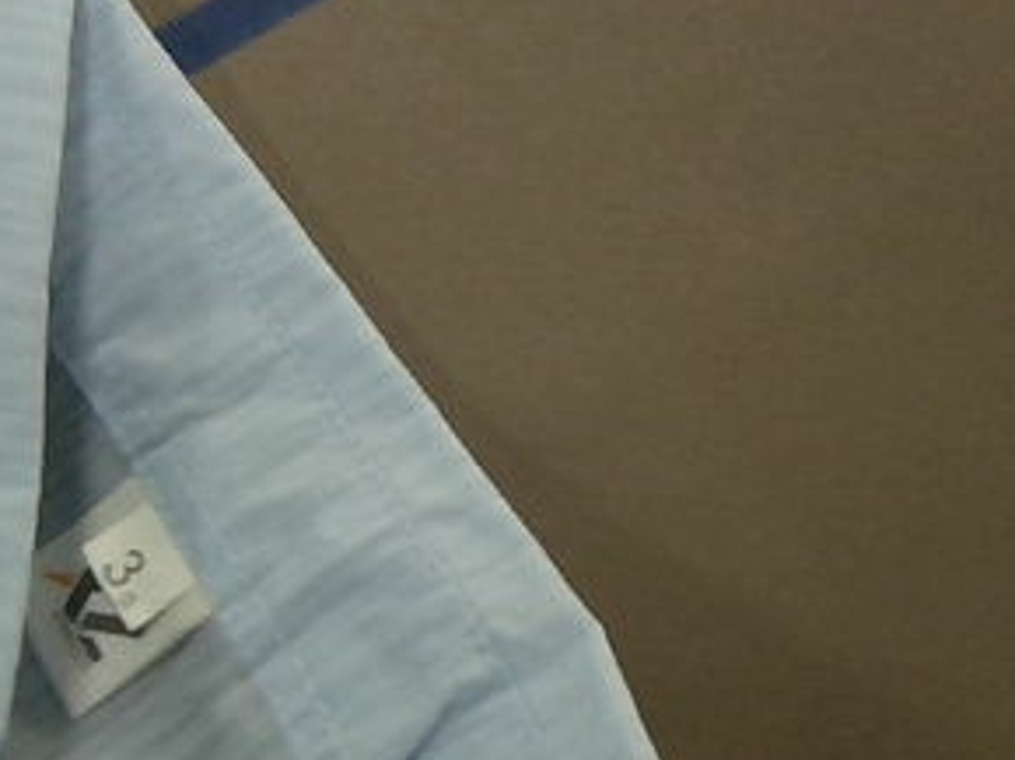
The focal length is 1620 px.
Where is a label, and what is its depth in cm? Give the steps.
Position in the image: (117, 600)
Endpoints: (36, 648), (176, 548)
Size in the image = √((176 - 36)² + (648 - 548)²) = 172 px
Actual size ≈ 2.4 cm
Distance = focal length · actual size / size in the image = 1620 · 2.4 / 172 = 22.6 cm
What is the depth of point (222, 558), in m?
0.220
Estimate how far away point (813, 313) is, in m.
0.229
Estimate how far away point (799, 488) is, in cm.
22.4
